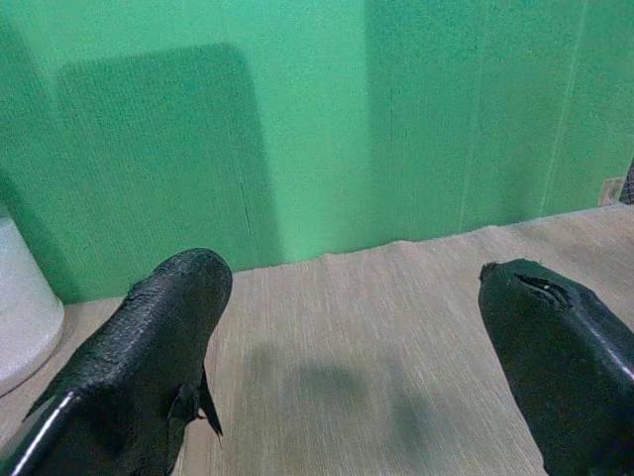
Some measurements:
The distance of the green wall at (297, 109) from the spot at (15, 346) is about 25.6 cm.
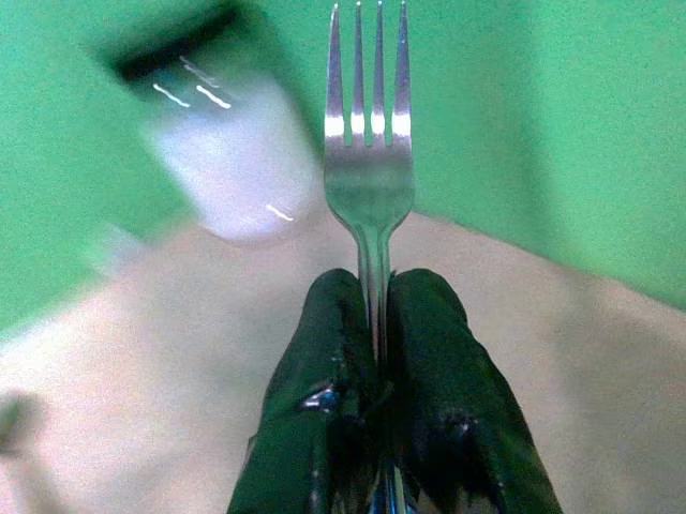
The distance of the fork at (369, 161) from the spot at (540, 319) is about 13.9 cm.
